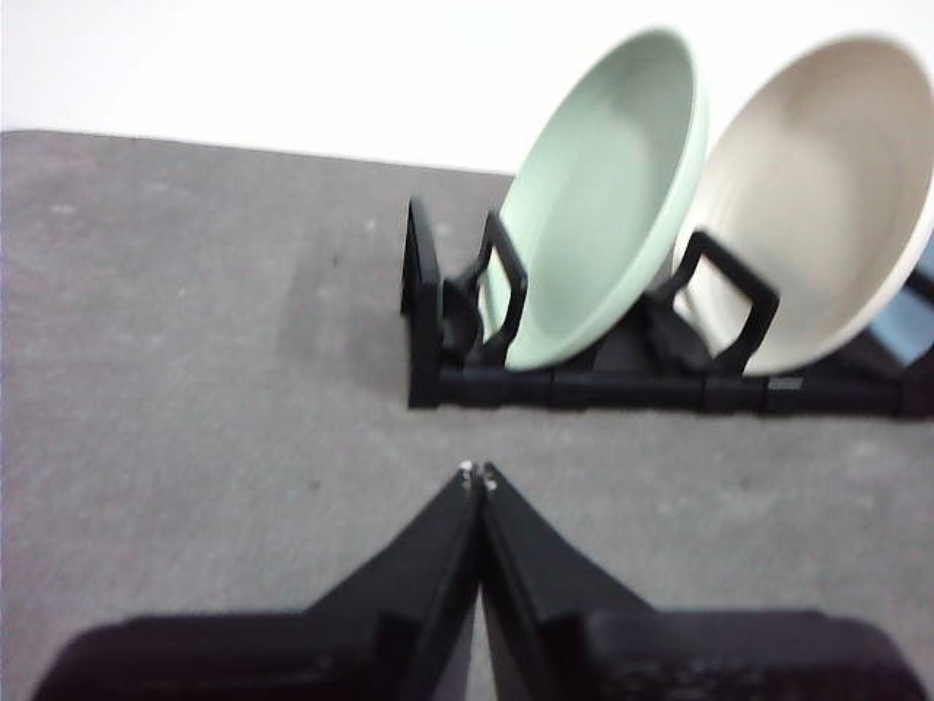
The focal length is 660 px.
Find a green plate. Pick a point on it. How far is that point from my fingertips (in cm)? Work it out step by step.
Where the fingertips would meet: pixel (477, 485), depth ≈ 13.3 cm
Green plate: pixel (607, 199), depth ≈ 38.6 cm
Ahead = object depth - fingertip depth = 38.6 - 13.3 = 25.3 cm
Right of the fingertips ≈ 7.6 cm
Down from the fingertips ≈ -11.5 cm
Total distance = √(ahead² + right² + down²) = √(25.3² + 7.6² + (-11.5)²) = 28.8 cm
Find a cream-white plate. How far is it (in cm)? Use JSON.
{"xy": [826, 205], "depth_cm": 40.5}
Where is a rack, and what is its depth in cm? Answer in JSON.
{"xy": [585, 386], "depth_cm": 37.7}
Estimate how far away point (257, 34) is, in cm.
64.9
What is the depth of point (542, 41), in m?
0.705
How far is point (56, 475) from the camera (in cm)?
28.4
